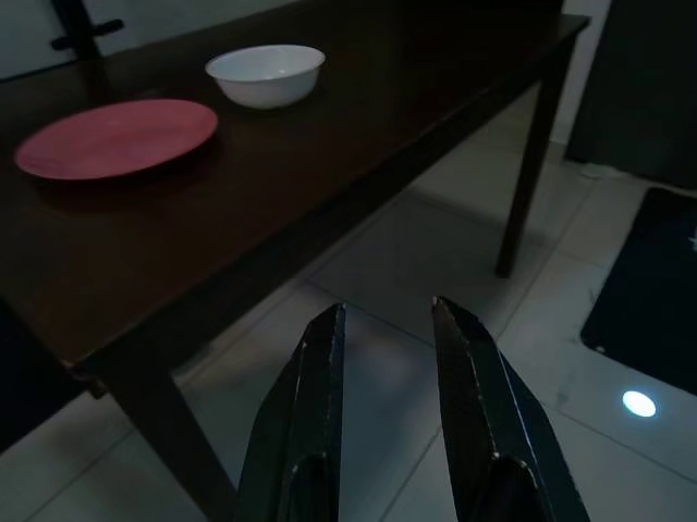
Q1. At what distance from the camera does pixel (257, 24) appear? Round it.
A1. 90cm

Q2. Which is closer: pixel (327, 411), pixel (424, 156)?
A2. pixel (327, 411)

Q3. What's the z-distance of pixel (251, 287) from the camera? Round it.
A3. 35cm

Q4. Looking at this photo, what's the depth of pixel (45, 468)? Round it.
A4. 88cm

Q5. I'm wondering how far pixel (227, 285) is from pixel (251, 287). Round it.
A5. 3cm

